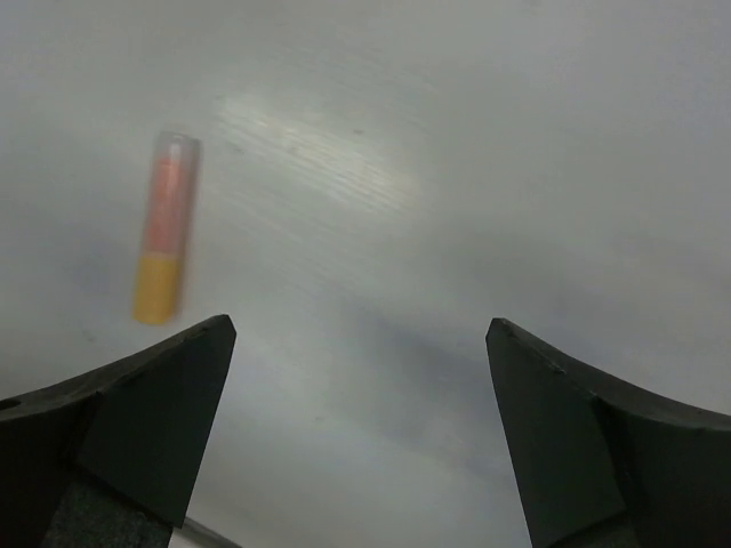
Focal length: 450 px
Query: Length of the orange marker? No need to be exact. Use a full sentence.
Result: Physically, the orange marker is about 116 millimeters in length.
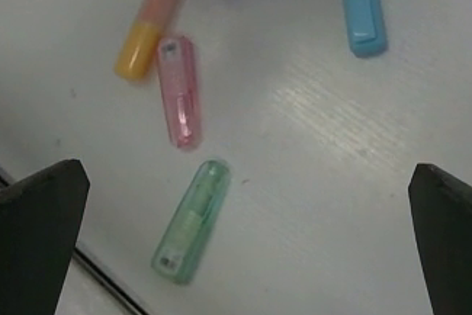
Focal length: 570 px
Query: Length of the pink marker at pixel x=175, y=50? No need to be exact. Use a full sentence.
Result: Physically, the pink marker at pixel x=175, y=50 is about 83 millimeters in length.
